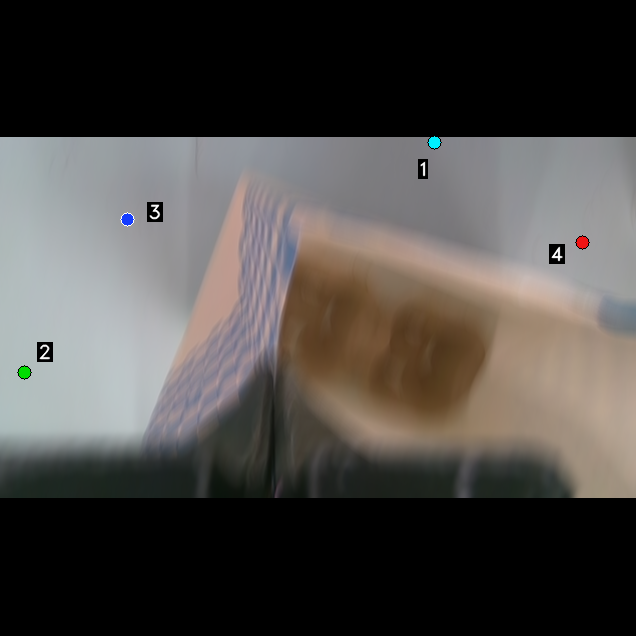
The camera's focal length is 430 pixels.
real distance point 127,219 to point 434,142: 29.9 centimetres
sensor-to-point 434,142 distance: 41.5 centimetres
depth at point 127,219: 39.4 centimetres
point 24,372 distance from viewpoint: 40.4 centimetres
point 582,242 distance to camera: 44.4 centimetres
